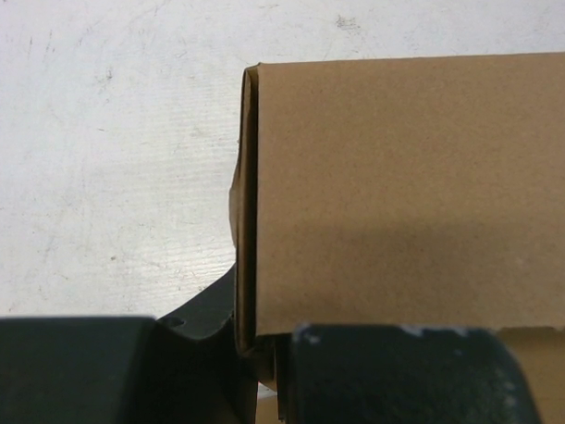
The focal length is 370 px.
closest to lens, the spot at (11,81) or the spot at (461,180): the spot at (461,180)
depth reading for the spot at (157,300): 239 mm
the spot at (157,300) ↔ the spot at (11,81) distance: 217 mm
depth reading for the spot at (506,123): 74 mm
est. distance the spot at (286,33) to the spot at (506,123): 254 mm
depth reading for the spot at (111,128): 274 mm
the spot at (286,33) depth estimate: 291 mm
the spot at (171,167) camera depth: 264 mm
